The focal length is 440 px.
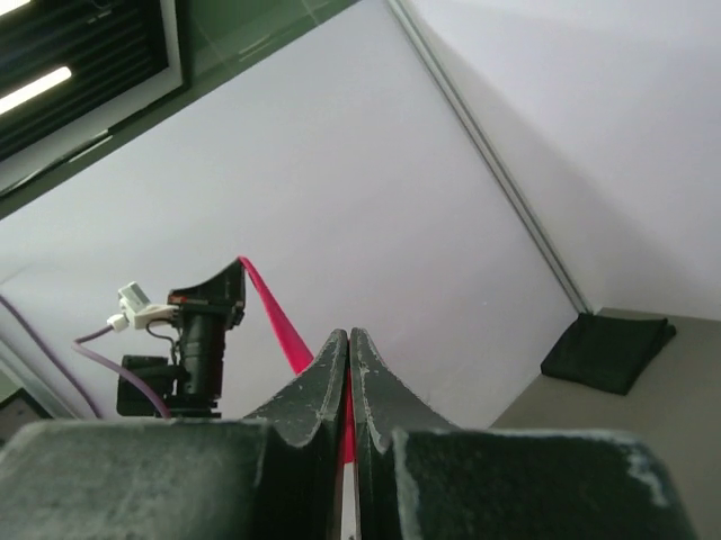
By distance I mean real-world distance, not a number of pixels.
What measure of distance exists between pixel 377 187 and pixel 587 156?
0.420m

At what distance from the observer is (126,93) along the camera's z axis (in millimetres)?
3138

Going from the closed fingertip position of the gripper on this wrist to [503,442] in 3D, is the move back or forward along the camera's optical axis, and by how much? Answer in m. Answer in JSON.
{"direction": "back", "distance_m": 0.116}

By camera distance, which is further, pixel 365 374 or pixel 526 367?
pixel 526 367

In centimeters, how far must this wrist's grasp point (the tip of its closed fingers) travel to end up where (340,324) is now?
81.5

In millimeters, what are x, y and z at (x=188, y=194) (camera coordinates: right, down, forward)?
(-330, -154, 846)

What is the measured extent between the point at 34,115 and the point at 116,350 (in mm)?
2673

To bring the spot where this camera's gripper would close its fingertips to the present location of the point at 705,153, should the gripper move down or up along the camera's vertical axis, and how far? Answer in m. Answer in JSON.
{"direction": "up", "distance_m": 0.205}

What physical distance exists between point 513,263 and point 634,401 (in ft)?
1.329

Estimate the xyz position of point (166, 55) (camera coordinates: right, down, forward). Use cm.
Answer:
(-134.1, -150.9, 301.8)

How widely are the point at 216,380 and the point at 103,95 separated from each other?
10.354 ft

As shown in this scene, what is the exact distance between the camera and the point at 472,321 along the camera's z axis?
106.5cm

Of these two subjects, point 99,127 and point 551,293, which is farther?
point 99,127

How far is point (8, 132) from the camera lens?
104.63 inches

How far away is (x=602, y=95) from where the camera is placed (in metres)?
0.734

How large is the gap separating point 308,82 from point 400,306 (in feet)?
1.702

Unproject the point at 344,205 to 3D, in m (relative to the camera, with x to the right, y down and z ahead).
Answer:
(-0.035, -0.147, 0.948)

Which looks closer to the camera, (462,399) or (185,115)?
(185,115)

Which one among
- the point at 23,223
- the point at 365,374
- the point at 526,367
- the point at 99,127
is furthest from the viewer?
the point at 99,127

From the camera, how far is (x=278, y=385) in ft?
2.888

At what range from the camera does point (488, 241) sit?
1.067 metres

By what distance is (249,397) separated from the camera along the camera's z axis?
862 millimetres

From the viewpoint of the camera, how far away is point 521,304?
3.630ft

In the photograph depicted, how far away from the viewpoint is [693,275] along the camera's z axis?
83.0cm

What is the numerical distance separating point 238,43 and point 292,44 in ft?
5.292

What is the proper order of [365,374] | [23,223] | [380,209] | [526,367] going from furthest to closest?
1. [526,367]
2. [380,209]
3. [23,223]
4. [365,374]

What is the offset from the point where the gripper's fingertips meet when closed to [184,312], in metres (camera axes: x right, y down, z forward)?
(-0.224, 0.030, 0.420)
